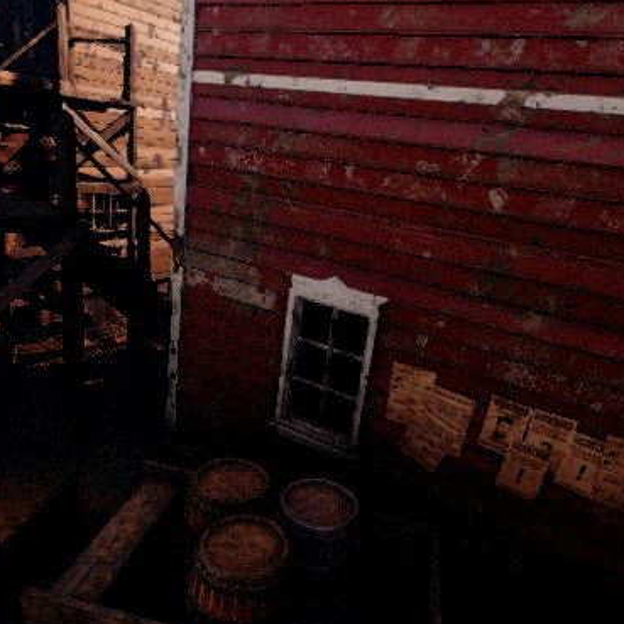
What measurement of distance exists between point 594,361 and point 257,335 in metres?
3.10

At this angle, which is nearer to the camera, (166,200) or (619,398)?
(619,398)

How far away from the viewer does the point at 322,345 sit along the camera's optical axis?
5.29m

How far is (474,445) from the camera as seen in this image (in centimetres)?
462

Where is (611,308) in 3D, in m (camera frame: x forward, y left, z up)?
(3.91, -2.14, 0.02)

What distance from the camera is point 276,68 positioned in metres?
4.91

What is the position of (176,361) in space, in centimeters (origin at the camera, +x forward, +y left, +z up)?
(628, 158, -58)

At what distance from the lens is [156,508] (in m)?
4.46

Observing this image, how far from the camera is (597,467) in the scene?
4110 millimetres

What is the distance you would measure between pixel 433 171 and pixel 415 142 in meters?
0.28

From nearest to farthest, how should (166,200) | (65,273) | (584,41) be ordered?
(584,41) → (65,273) → (166,200)

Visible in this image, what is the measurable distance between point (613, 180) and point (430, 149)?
132 centimetres

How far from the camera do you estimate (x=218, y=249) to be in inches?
222

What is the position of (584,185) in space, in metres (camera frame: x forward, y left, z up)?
(3.85, -1.90, 0.88)

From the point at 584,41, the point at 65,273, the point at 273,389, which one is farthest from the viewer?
the point at 65,273

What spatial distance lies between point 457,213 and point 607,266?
3.76 feet

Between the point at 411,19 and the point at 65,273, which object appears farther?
the point at 65,273

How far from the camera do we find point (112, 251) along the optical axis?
25.0ft

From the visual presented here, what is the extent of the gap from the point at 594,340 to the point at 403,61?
8.45 ft

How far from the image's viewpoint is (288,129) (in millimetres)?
4960

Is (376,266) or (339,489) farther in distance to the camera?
(376,266)

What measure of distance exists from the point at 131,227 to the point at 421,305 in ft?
23.4

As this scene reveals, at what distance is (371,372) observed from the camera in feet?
16.4
